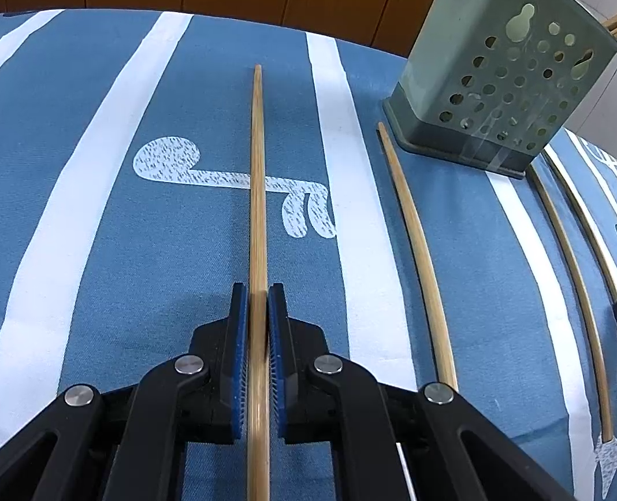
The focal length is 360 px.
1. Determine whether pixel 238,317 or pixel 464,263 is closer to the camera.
pixel 238,317
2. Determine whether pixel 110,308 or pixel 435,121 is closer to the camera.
pixel 110,308
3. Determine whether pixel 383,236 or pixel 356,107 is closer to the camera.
pixel 383,236
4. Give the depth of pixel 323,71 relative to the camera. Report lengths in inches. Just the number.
9.7
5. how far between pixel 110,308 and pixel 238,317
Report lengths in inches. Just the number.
2.1
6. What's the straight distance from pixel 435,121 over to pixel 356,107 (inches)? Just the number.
2.3
